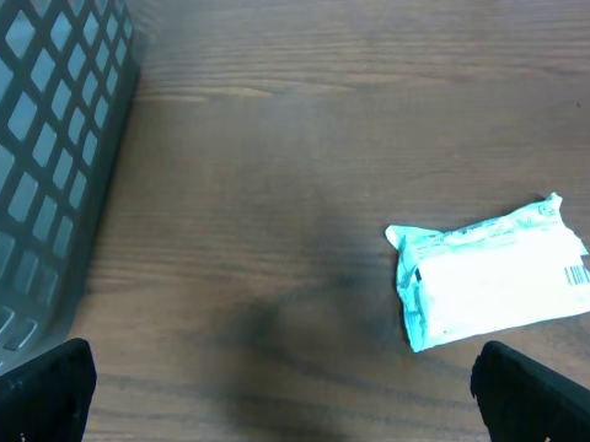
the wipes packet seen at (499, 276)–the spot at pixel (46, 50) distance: 29.8 centimeters
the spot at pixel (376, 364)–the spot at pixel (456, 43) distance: 30.7 centimeters
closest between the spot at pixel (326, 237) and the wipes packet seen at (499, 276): the wipes packet seen at (499, 276)
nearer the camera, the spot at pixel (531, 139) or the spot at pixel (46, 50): the spot at pixel (46, 50)
